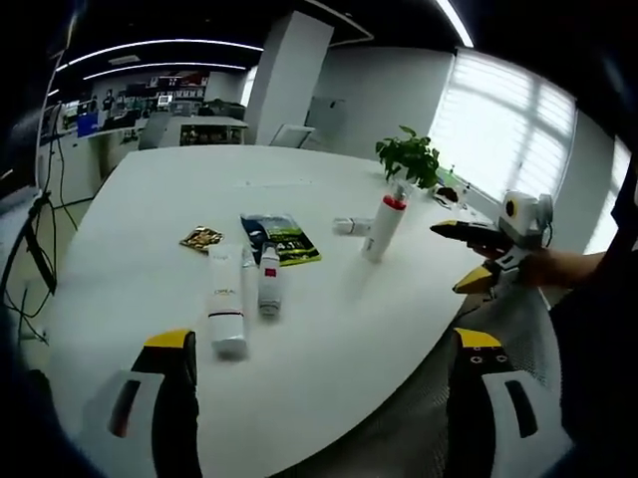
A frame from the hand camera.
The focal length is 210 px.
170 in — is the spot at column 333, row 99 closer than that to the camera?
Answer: Yes.
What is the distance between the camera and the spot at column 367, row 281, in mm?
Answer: 361 mm.
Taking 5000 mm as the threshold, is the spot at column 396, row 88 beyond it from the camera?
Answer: No.
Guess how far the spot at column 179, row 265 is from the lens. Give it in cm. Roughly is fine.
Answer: 27 cm.
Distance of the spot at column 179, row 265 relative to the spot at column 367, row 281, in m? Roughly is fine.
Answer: 0.31 m.
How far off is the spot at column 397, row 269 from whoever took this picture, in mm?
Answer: 417 mm.
